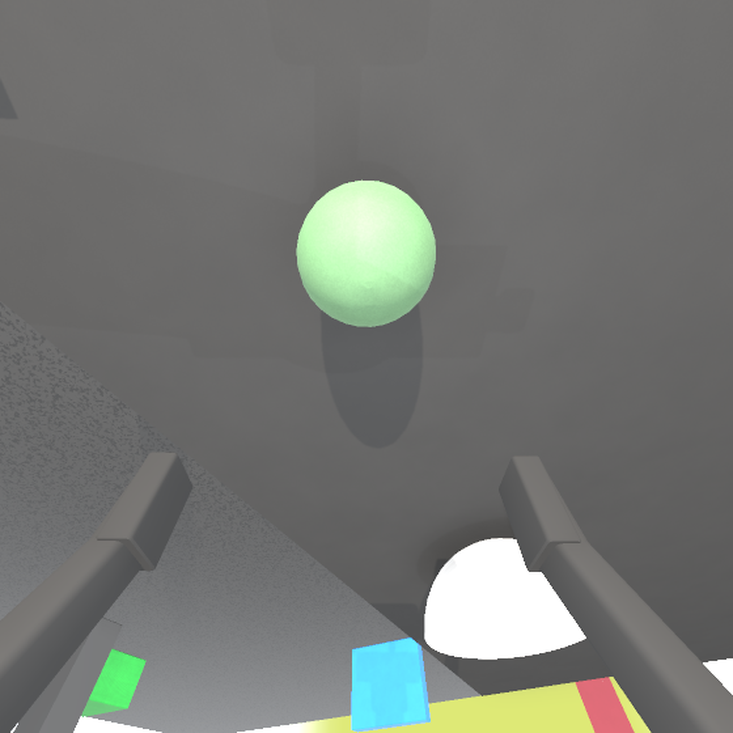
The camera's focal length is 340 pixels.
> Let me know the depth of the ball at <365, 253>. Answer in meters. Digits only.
0.115
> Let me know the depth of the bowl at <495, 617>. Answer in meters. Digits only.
0.365
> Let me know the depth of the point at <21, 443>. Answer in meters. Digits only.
1.141
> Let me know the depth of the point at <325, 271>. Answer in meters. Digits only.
0.121
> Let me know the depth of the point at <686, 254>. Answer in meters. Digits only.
0.174
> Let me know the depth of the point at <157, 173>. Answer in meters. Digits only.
0.147
